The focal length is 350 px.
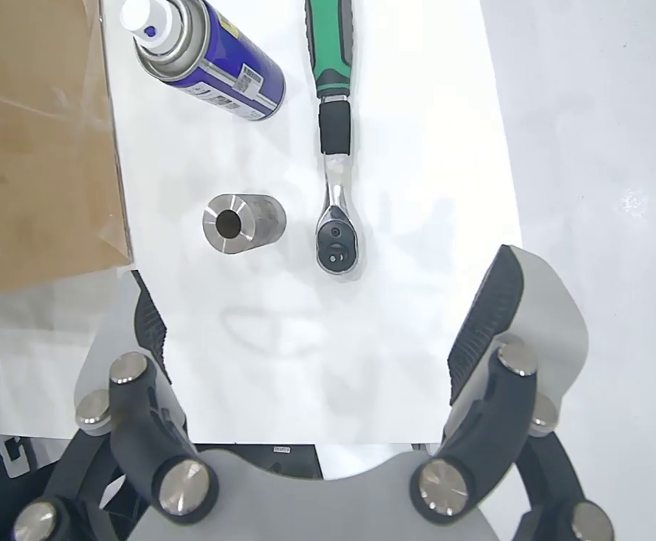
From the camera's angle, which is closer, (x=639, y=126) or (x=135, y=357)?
(x=135, y=357)

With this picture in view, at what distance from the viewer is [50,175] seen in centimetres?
23.5

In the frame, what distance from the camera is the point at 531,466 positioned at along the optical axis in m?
0.082

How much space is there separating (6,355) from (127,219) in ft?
0.788

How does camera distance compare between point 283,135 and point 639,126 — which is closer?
point 283,135

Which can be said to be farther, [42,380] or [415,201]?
[42,380]

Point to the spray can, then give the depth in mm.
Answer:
(212, 57), 161 mm

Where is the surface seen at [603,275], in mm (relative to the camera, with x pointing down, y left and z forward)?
(21, -601, 739)

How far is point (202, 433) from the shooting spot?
0.324 metres

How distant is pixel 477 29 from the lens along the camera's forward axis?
0.653 feet

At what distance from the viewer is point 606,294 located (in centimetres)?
74.4

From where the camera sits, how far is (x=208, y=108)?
0.848ft

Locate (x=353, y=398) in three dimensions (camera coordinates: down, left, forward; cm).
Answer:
(10.0, -1.9, 27.3)

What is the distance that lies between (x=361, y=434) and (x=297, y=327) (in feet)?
0.307

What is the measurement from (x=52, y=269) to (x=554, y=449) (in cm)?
29.1

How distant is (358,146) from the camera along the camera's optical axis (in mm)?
234

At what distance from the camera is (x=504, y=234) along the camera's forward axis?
220 millimetres

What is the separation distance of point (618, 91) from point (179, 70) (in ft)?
2.924
